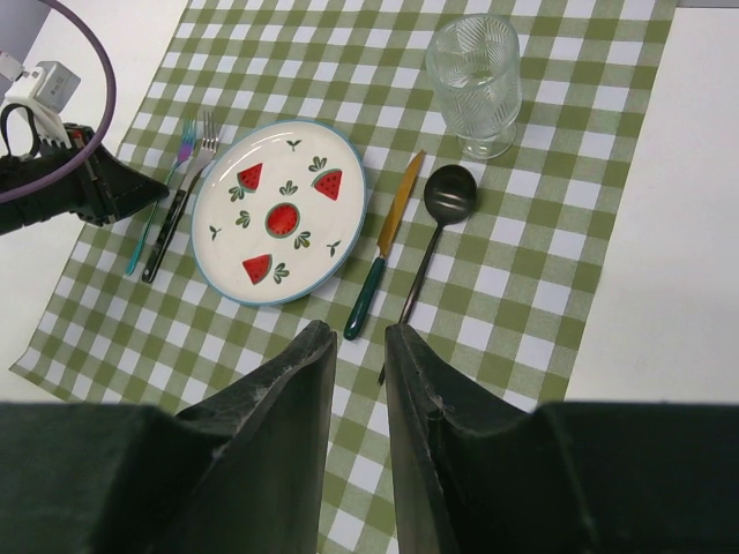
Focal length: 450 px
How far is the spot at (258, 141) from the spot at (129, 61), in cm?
Around 30.6 centimetres
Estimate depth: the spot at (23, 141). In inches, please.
Around 26.9 inches
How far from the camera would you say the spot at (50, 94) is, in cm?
Around 40.1 centimetres
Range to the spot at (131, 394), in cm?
Around 48.9 centimetres
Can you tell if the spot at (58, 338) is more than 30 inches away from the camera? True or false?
False
